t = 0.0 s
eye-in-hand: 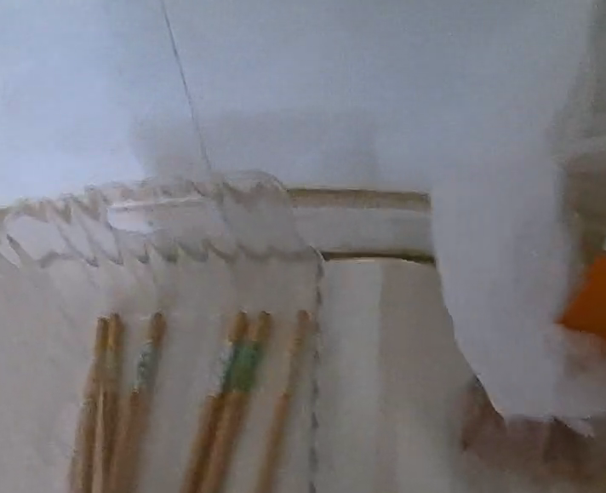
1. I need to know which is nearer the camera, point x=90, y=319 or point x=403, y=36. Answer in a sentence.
That would be point x=403, y=36.
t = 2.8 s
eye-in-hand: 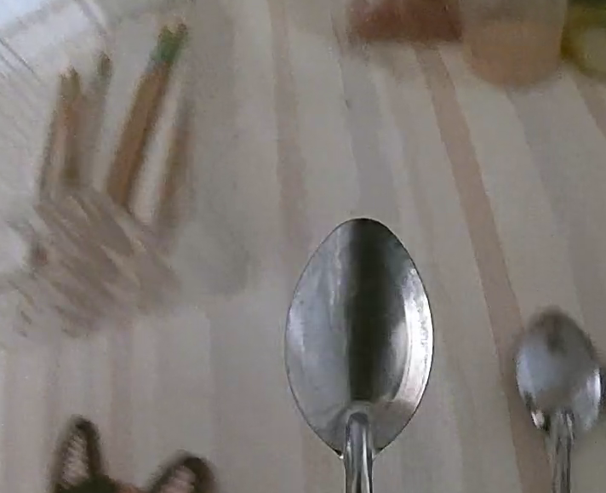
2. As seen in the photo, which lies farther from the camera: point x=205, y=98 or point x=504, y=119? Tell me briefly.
Point x=205, y=98, I'd say.
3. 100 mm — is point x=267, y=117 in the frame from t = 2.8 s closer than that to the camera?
No.
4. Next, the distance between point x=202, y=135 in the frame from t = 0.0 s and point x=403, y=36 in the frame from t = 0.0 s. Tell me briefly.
Roughly 118 mm.
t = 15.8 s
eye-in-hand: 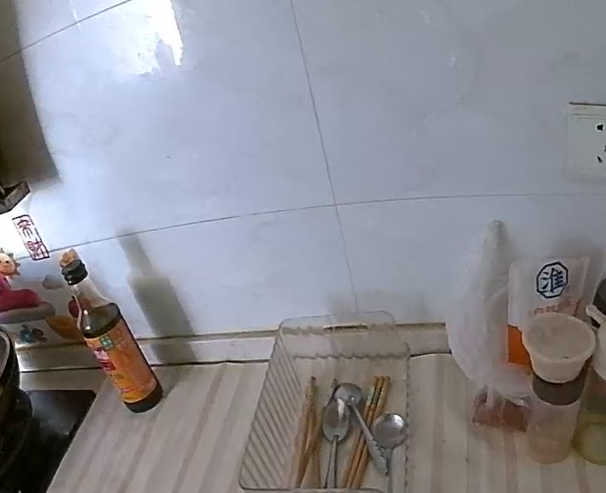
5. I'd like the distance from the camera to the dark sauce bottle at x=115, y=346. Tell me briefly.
680 mm from the camera.
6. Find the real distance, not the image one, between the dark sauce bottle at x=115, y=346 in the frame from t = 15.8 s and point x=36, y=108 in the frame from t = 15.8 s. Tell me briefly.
Roughly 346 mm in a straight line.
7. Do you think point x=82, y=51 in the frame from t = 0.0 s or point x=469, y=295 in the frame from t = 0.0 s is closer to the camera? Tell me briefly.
Closer: point x=469, y=295 in the frame from t = 0.0 s
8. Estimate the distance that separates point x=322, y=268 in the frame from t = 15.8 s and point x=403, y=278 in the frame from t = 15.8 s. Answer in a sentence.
It comes to 104 mm.
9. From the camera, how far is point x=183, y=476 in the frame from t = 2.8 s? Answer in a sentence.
Point x=183, y=476 in the frame from t = 2.8 s sits about 212 mm away.
